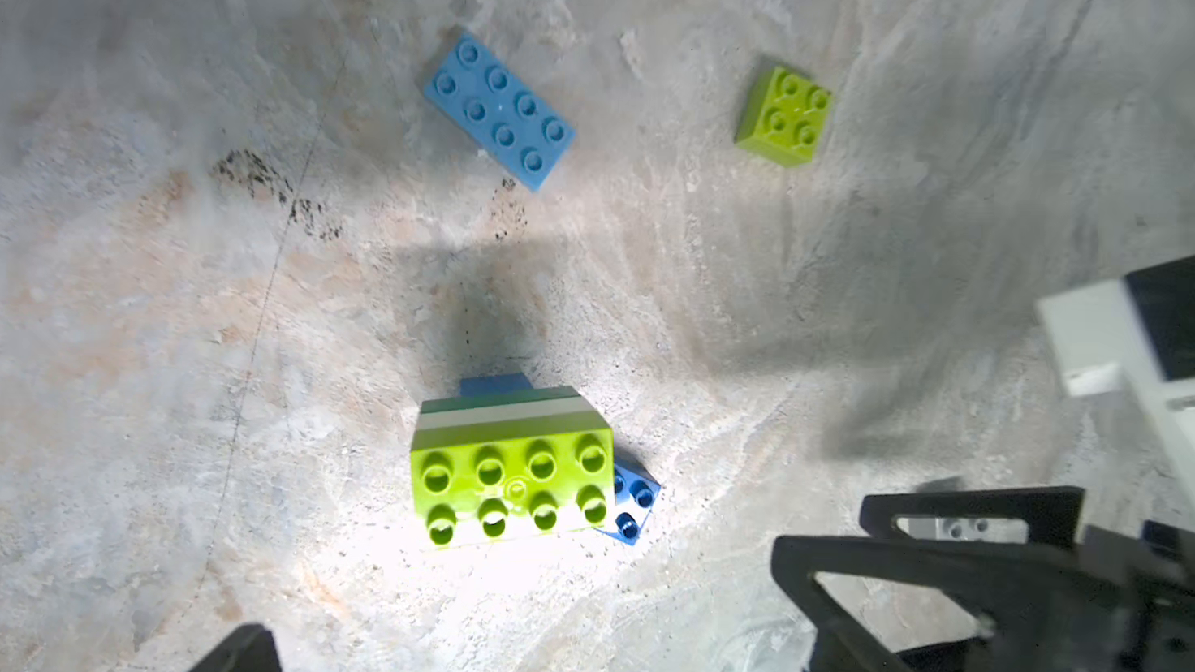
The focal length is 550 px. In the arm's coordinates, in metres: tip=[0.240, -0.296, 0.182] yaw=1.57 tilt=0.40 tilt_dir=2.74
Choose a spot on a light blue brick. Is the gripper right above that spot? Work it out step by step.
Light blue brick: at (484, 98)
Where the gripper would land: (504, 483)
Error right in the picture: about 0.001 m
Error up in the picture: about 0.133 m
Picture right, in the arm's axes = (cos(yaw), sin(yaw)) = (cos(1.57), sin(1.57)) = (0.001, 1.000)
Picture up, in the arm's axes = (-sin(yaw), cos(yaw)) = (-1.000, 0.001)
Move = error right * picture right + error up * picture up = 0.001 * (0.001, 1.000) + 0.133 * (-1.000, 0.001) = (-0.133, 0.001) m
Goal = tip + move = (0.240, -0.296) + (-0.133, 0.001) = (0.107, -0.295) m
Length of the move = sqrt((-0.133)^2 + 0.001^2) = 0.133 m
Lined up (within 0.02 m)? 0.133 >= 0.02, so no
